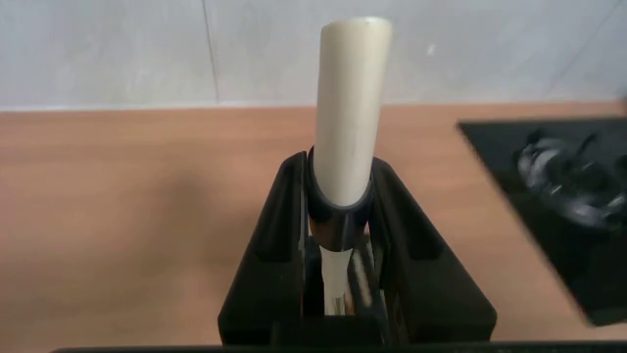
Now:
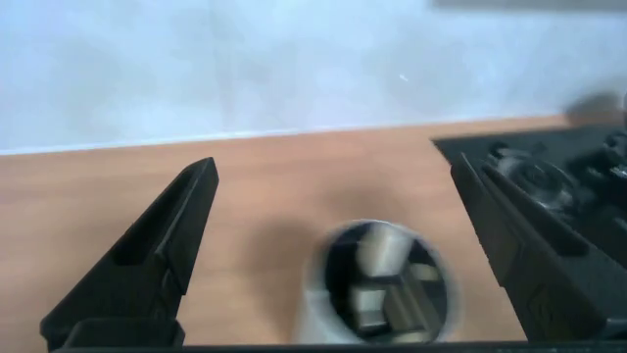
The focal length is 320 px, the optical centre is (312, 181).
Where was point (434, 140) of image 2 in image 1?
[462, 124]
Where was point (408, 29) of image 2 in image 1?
out of view
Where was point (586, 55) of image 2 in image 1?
out of view
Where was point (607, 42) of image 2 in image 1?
out of view
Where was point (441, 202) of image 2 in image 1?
[459, 198]
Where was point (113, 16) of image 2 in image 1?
out of view
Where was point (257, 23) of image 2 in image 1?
out of view
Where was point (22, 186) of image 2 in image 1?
out of view
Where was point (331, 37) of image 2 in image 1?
out of view
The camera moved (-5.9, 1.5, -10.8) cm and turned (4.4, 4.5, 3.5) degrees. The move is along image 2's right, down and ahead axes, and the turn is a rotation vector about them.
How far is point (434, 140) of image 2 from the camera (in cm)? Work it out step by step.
Match in image 1: (462, 124)
Lens distortion: small
Without the rotation = (462, 124) rotated by (-4.4, -4.5, -3.5) degrees = (428, 143)
Disparity in x = 428 - 434 = -6 px, too small to triangulate
Estimated depth: about 82.4 cm
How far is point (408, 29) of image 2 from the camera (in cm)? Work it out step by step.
Match in image 1: out of view, so can't triangulate
Estimated depth: about 69.1 cm
